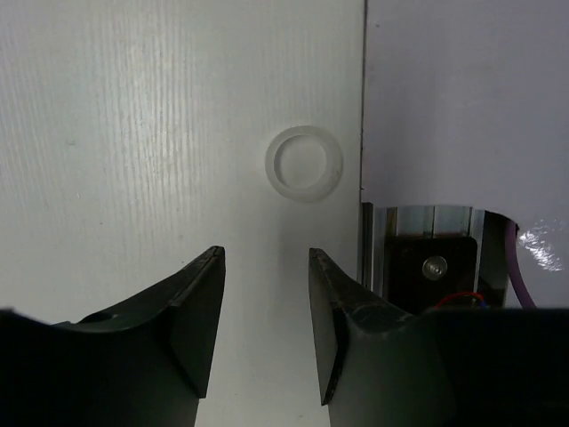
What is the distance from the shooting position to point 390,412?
5.6 centimetres

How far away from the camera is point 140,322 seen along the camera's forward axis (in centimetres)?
7.1

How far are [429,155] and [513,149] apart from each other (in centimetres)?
6.5

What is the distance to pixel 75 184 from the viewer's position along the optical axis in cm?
24.4

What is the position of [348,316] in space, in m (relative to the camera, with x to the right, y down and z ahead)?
(0.015, 0.022, 0.077)

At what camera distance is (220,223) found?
0.844 feet

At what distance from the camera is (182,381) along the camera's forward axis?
0.316 ft

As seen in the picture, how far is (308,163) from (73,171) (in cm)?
16.5

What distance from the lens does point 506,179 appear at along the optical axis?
26.2 cm

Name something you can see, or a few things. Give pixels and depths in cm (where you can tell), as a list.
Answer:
- table [133,133]: 23.9 cm
- white tape ring [304,164]

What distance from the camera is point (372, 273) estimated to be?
0.273m

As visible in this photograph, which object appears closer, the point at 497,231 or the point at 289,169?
the point at 289,169

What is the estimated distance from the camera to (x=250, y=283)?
269mm

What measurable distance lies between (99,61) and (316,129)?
15.2 cm

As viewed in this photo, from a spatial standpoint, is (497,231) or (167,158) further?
(497,231)

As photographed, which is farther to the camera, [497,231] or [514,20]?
[497,231]

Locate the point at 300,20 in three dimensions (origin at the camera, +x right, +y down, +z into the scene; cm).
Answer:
(1.5, -13.0, 22.9)

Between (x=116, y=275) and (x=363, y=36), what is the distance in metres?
0.246
